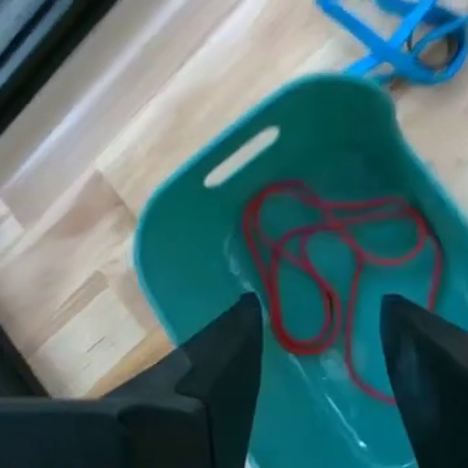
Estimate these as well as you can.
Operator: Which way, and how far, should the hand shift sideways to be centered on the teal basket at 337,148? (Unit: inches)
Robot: 0.5 in to the right
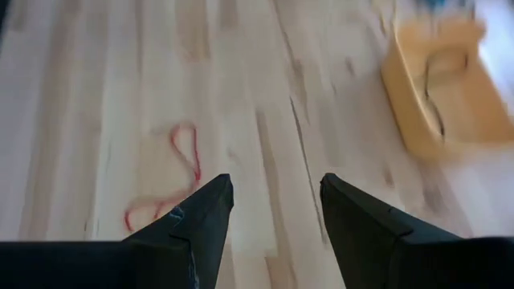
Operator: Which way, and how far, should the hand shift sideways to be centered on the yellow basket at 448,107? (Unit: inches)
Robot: 8.4 in to the right
